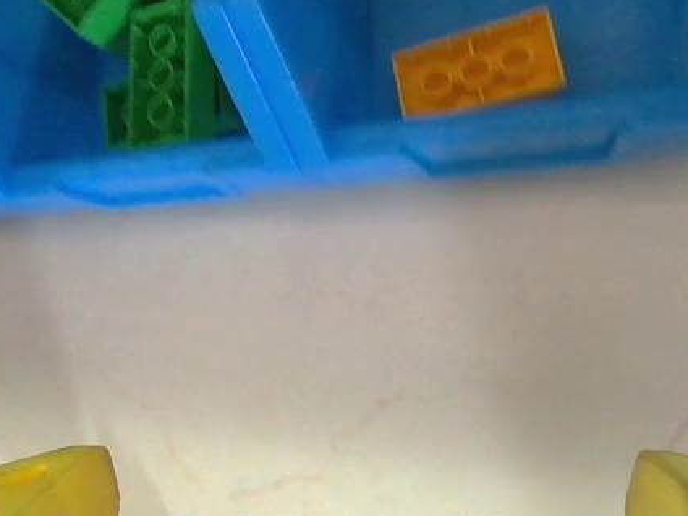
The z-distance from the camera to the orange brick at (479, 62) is 25.1 cm.
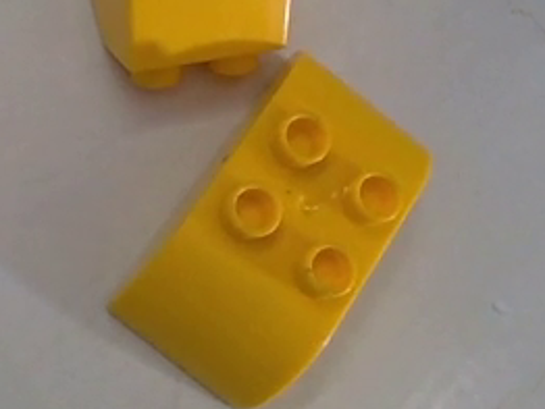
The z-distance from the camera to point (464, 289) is 17.4 cm.
